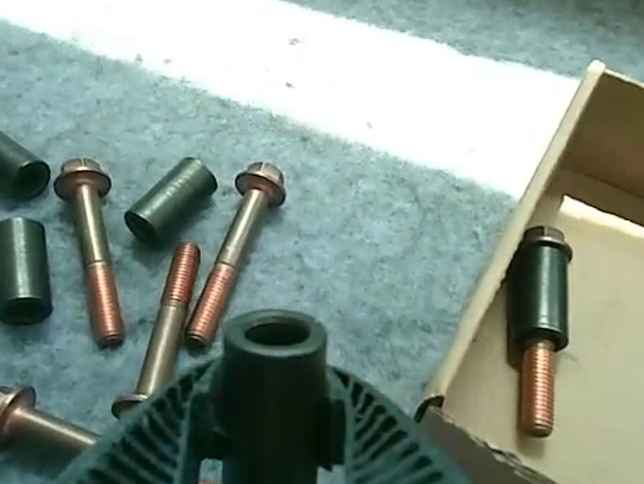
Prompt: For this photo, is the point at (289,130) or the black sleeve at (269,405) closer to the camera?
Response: The black sleeve at (269,405)

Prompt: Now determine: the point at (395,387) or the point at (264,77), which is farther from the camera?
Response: The point at (264,77)

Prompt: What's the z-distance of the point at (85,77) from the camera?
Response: 28.4 cm

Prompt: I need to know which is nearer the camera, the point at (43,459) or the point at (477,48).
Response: The point at (43,459)

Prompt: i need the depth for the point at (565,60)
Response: 31.7 cm

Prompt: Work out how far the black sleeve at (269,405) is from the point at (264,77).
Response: 21.4 cm

